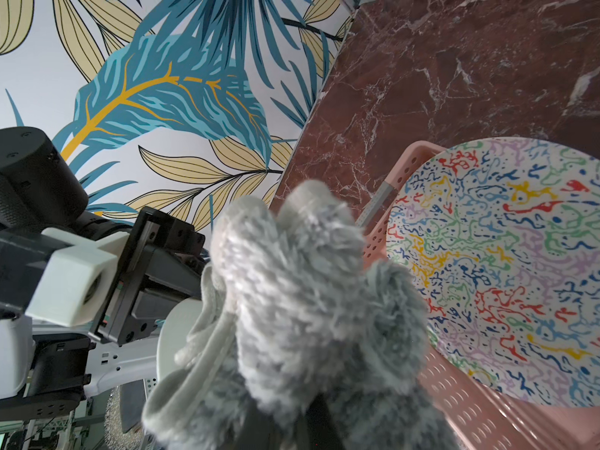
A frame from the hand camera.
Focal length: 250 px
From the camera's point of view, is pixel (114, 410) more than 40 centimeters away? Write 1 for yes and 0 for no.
1

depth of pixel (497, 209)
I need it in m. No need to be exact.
That's 0.28 meters.

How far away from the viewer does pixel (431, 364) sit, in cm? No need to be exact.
Approximately 32 centimeters.

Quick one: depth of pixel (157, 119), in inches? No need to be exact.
Approximately 21 inches.

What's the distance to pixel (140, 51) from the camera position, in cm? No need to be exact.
The depth is 48 centimeters.

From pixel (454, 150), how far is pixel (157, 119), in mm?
Estimated: 567 millimeters.

